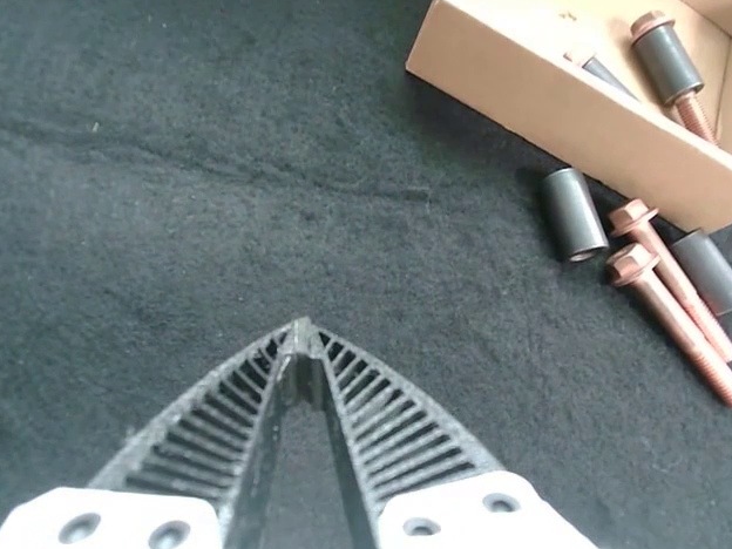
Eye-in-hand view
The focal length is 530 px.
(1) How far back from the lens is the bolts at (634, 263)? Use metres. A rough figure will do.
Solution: approximately 0.20 m
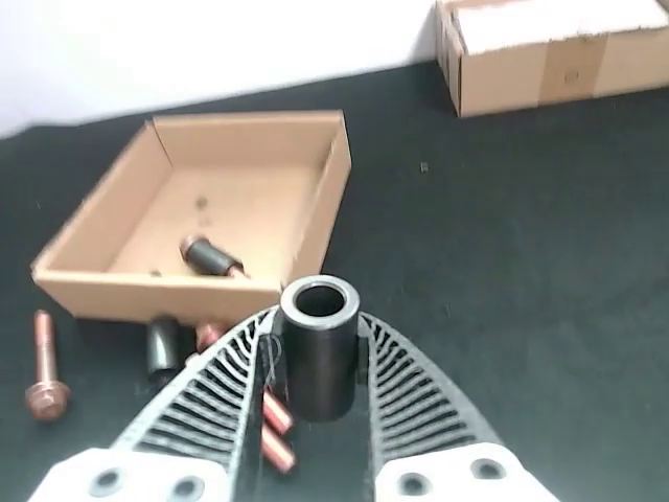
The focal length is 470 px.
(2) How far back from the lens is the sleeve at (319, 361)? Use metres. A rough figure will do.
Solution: approximately 0.12 m
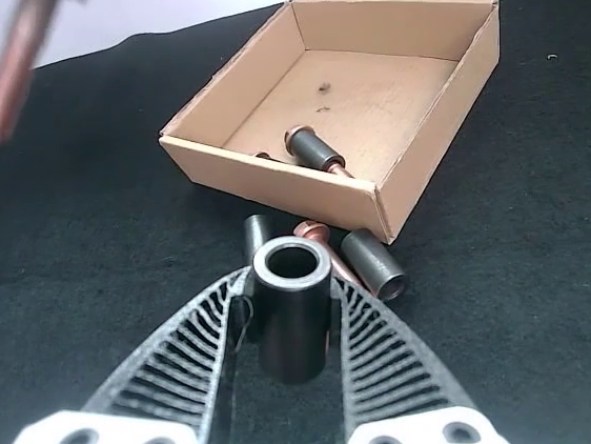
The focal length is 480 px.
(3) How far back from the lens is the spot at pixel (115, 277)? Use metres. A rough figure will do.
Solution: approximately 0.30 m
